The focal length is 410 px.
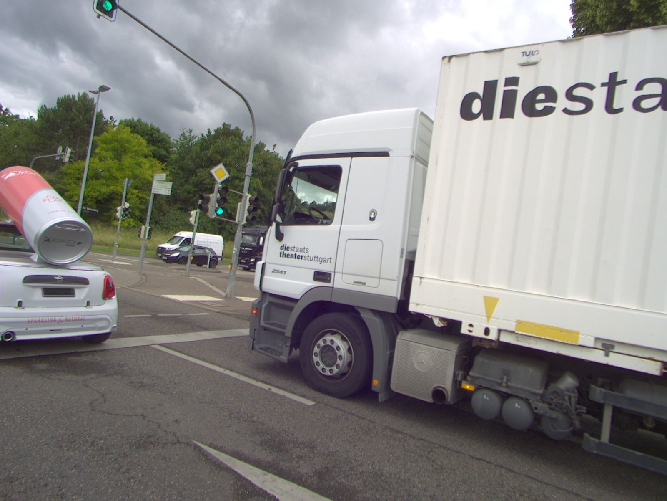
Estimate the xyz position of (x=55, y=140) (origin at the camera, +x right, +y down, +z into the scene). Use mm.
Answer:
(-34973, -13325, 53305)

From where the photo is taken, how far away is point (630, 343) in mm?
3231

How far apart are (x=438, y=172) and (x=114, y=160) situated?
53.2 m

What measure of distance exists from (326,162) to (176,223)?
2042 inches

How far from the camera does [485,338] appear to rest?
380cm

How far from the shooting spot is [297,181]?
4.86 meters

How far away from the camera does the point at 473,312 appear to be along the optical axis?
387cm

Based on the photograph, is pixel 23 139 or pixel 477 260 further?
pixel 23 139

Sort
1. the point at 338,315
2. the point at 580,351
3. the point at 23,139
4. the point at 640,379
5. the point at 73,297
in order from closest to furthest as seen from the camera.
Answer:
the point at 580,351
the point at 640,379
the point at 73,297
the point at 338,315
the point at 23,139

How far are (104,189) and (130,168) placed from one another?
3.75m

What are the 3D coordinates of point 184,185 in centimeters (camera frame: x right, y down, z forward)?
(-2173, -917, 6131)

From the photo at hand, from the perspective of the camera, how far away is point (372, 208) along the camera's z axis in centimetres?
461

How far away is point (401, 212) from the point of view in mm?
4395

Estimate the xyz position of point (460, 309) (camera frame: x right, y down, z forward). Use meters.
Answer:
(1.23, 0.55, 3.93)

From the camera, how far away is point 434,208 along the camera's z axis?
4.45 metres

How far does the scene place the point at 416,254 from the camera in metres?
4.28

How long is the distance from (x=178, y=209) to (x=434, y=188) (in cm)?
5598

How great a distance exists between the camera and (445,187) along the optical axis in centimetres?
461

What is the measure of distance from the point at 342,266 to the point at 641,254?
281cm

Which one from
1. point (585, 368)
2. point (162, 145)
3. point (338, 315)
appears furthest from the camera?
point (162, 145)

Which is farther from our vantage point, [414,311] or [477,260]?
[414,311]

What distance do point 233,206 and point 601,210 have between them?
180 feet

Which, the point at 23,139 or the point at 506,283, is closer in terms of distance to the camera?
the point at 506,283
